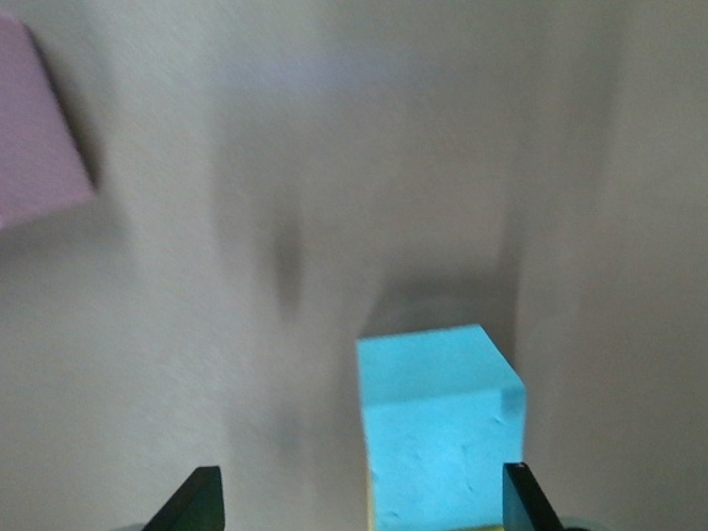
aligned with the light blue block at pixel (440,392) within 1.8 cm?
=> no
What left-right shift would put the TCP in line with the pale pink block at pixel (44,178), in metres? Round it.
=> 0.11 m left or so.
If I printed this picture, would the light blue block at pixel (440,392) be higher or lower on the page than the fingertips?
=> In the picture, the light blue block at pixel (440,392) appears higher than the fingertips.
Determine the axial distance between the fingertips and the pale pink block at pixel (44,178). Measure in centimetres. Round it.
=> The pale pink block at pixel (44,178) is 1 cm ahead.
